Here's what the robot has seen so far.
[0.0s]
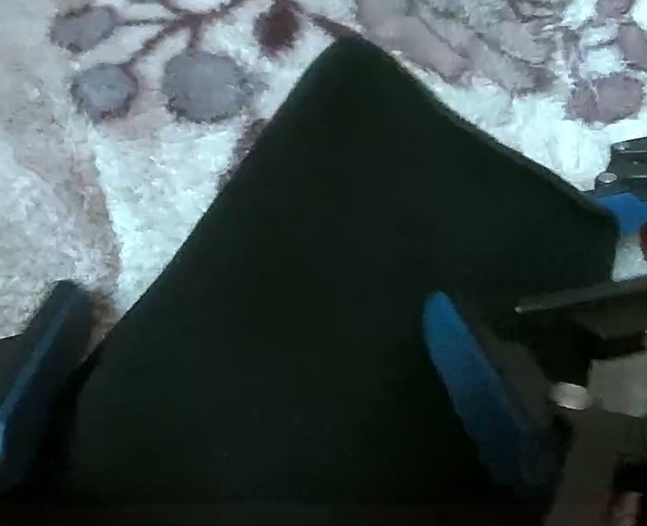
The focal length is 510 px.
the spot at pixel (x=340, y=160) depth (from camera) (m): 0.117
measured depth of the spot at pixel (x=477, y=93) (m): 0.182
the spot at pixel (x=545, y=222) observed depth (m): 0.130
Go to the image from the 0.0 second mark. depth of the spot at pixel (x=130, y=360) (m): 0.097
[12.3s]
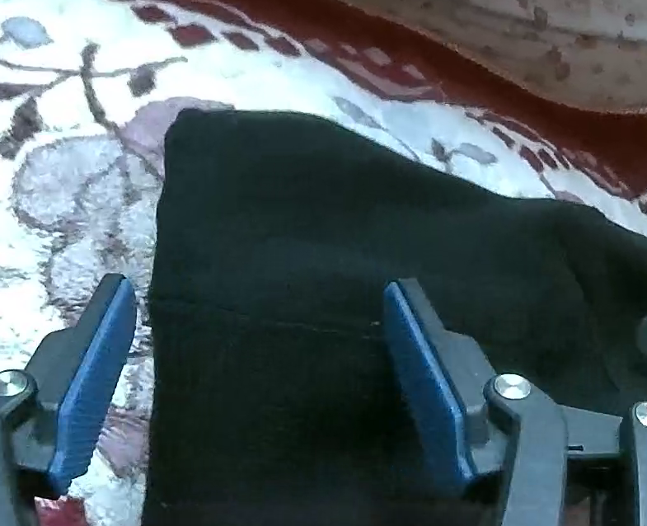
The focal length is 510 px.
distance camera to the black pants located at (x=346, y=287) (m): 0.149
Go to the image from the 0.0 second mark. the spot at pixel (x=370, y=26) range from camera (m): 0.181
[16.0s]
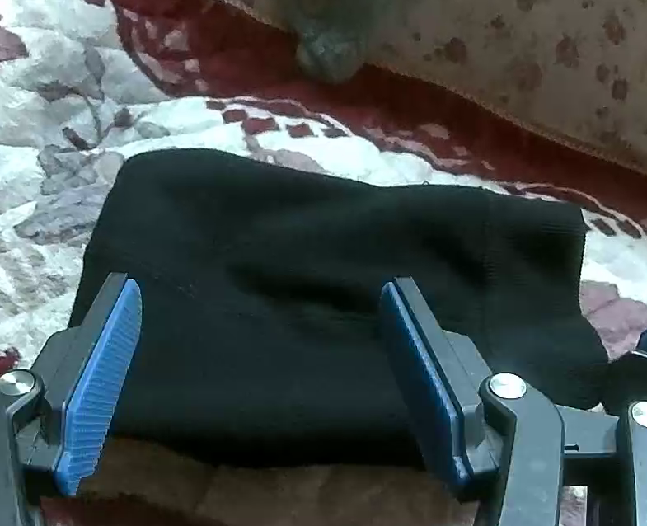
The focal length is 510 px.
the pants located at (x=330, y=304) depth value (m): 0.212
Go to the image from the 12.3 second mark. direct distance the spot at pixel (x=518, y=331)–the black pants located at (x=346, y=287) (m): 0.065
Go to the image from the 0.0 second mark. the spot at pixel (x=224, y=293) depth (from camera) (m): 0.104
